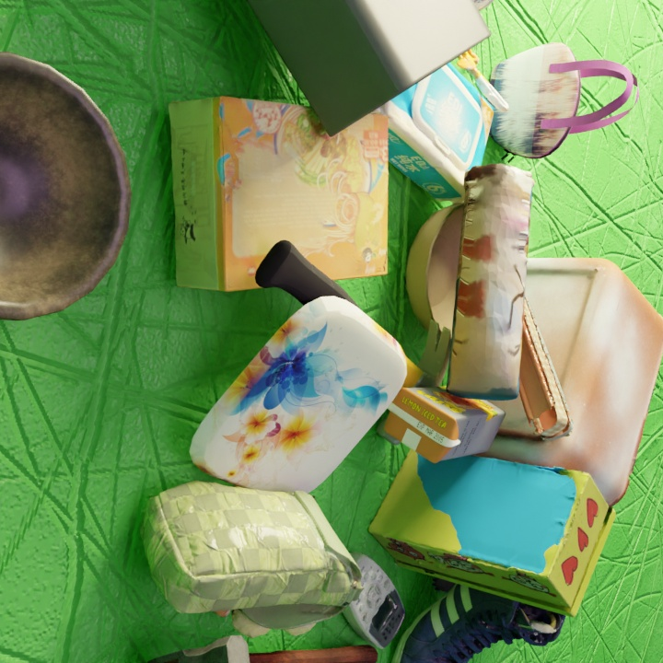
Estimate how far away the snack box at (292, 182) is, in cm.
71.2
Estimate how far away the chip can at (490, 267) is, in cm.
84.1
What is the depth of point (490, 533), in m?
0.821
